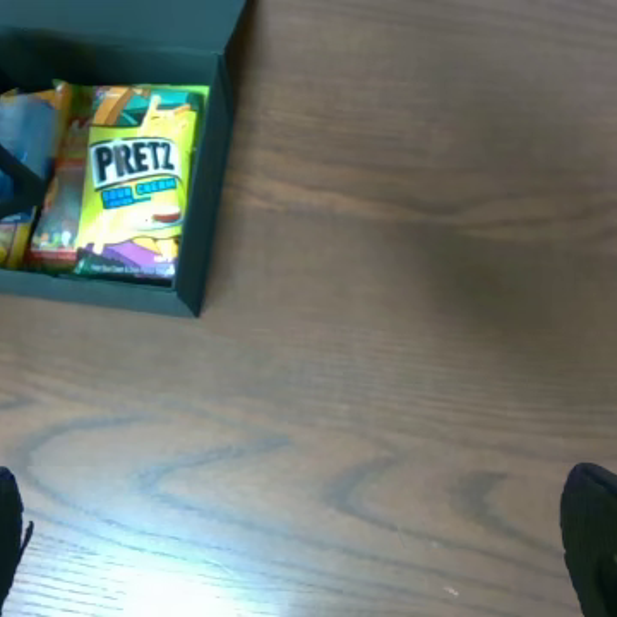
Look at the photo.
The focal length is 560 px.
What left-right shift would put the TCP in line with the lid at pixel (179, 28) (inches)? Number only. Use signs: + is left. 3.1
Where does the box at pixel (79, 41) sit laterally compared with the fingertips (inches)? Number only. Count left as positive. 5.9
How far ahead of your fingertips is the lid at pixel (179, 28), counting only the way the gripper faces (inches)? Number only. 15.3
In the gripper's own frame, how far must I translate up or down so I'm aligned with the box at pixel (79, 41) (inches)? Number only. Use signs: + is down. -3.1
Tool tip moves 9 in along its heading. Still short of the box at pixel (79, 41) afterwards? Yes.
